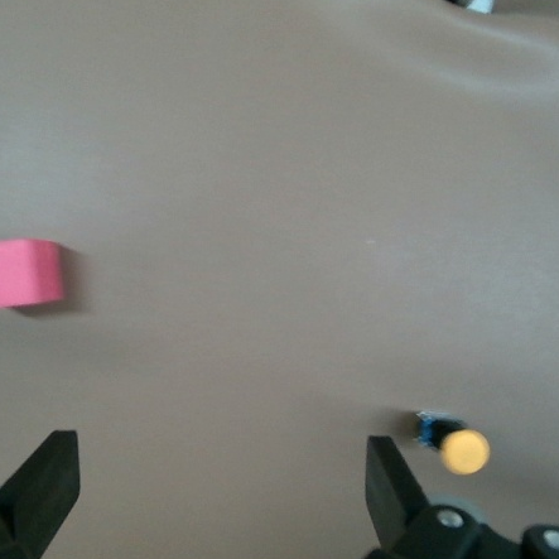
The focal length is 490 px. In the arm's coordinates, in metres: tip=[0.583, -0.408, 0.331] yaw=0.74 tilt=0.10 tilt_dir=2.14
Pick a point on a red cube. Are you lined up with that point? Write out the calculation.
Red cube: pixel (13, 271)
Going straight down, the gripper lands at: (239, 341)
Offset right in the image ≈ -0.200 m
Offset up in the image ≈ 0.074 m
Image right, in the arm's axes = (cos(yaw), sin(yaw)) = (cos(0.74), sin(0.74)) = (0.738, 0.674)
Image up, in the arm's axes = (-sin(yaw), cos(yaw)) = (-0.674, 0.738)
Move = offset right · image right + offset up · image up = -0.200 · (0.738, 0.674) + 0.074 · (-0.674, 0.738) = (-0.197, -0.080) m
New position = tip + move = (0.583, -0.408) + (-0.197, -0.080) = (0.386, -0.488) m
Length of the move = √((-0.197)² + (-0.080)²) = 0.213 m
Lined up (within 0.02 m)? 0.213 ≥ 0.02, so no
